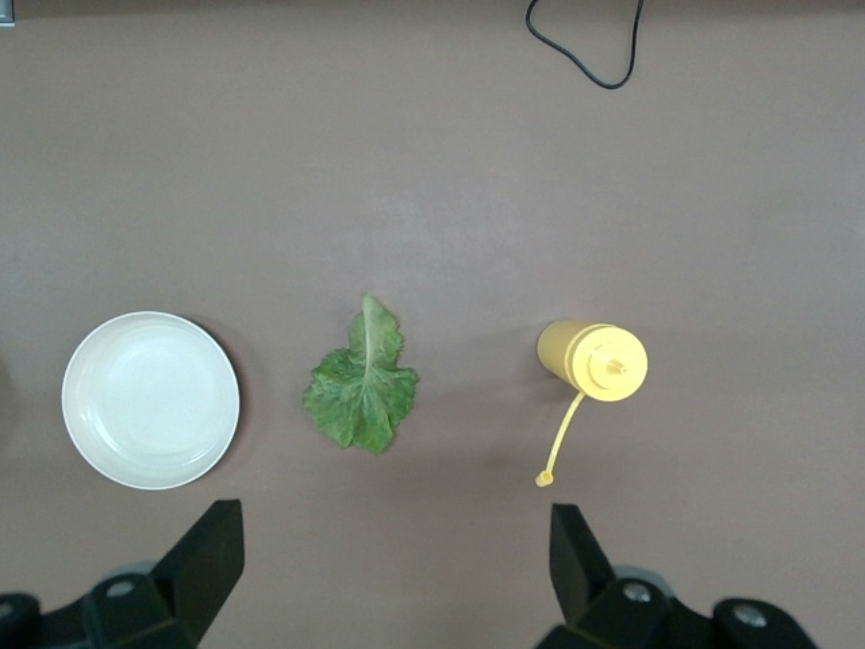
If the green lettuce leaf were slid right in the camera's view with the gripper held still, would the two get closer? Answer: yes
Is pulling the green lettuce leaf to the right in the photo a way to move it away from the yellow squeeze bottle near (x=594, y=363)? Answer: no
Which half of the frame is the better place to drop a tool that must not touch the yellow squeeze bottle near (x=594, y=363), left or right? Answer: left
